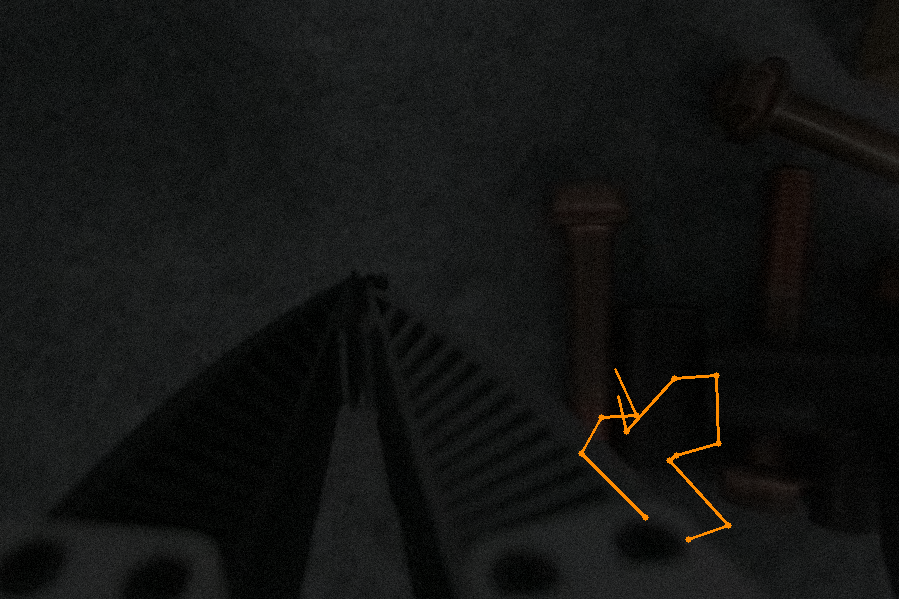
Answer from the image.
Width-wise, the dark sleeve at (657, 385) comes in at 0.8 inches.
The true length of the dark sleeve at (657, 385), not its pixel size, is 1.3 inches.
